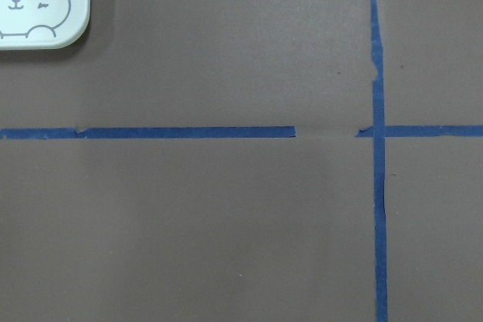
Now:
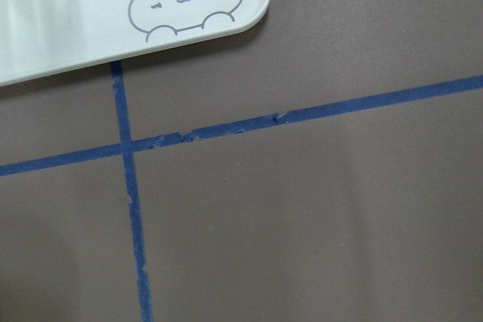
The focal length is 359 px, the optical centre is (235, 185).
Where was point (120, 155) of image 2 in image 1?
out of view
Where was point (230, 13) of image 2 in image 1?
[53, 29]
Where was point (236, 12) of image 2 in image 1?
[59, 29]
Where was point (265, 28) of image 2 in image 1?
[84, 48]
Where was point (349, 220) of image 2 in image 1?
[122, 232]
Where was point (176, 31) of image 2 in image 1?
[2, 35]
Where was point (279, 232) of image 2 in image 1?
[61, 234]
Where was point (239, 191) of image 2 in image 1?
[33, 192]
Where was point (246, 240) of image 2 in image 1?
[31, 237]
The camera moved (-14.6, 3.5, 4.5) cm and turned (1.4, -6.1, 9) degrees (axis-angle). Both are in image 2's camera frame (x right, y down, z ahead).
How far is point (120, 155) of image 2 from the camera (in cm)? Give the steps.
In image 1: out of view, so can't triangulate
Depth by eye ≈ 31.1 cm
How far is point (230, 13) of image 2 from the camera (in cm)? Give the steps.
In image 1: (53, 29)
Lens distortion: small
With the camera's turn undone = (53, 29) rotated by (-1.4, 6.1, -9) degrees = (80, 72)
Parallax in x = 80 - 230 = -150 px
Pixels from centre = 80 - 235 = -155 px
Depth = (focal length * move right - pixels from centre * move ahead) / parallax = (359 * (-14.6) - (-155) * 4.5) / (-150) = (-5241.4 - (-697.5)) / (-150) = -4543.9 / (-150) = 30.3 cm
